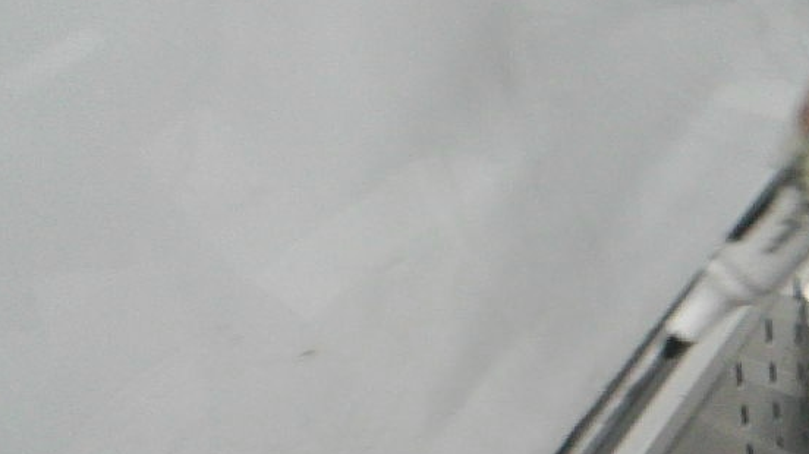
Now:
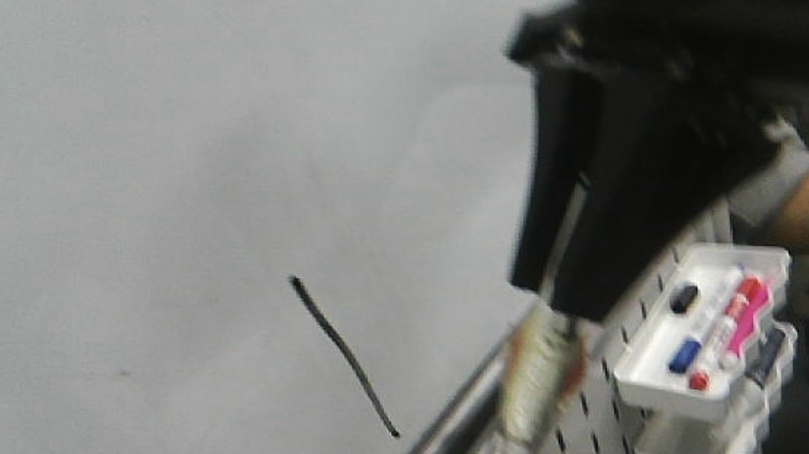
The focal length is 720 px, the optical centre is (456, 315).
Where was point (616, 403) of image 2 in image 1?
[800, 327]
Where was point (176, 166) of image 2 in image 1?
[374, 99]
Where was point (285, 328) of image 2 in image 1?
[479, 288]
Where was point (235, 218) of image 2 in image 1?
[436, 161]
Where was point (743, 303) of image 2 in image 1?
out of view
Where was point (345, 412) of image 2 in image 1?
[532, 374]
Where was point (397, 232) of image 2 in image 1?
[610, 156]
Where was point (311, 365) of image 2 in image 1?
[503, 327]
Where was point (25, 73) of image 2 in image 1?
out of view
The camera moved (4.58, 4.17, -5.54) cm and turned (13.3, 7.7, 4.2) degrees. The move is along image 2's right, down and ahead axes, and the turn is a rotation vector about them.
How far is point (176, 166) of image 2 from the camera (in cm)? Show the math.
Match in image 1: (374, 99)
Lens distortion: small
Without the rotation = (374, 99) rotated by (-13.3, -7.7, -4.2) degrees = (269, 279)
Parallax in y = 279 − 166 = 113 px
Pixels from centre = 279 − 315 = -36 px
Depth = (focal length × move down − pixels from centre × move ahead) / parallax = (720 × 4.17 − (-36) × (-5.54)) / 113 = (3002.4 − 199.44) / 113 = 2802.96 / 113 = 24.8 cm
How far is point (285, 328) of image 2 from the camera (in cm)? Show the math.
Match in image 1: (479, 288)
Lens distortion: small
Without the rotation = (479, 288) rotated by (-13.3, -7.7, -4.2) degrees = (385, 459)
Parallax in y = 459 − 328 = 131 px
Pixels from centre = 459 − 315 = 144 px
Depth = (focal length × move down − pixels from centre × move ahead) / parallax = (720 × 4.17 − 144 × (-5.54)) / 131 = (3002.4 − (-797.76)) / 131 = 3800.16 / 131 = 29.0 cm
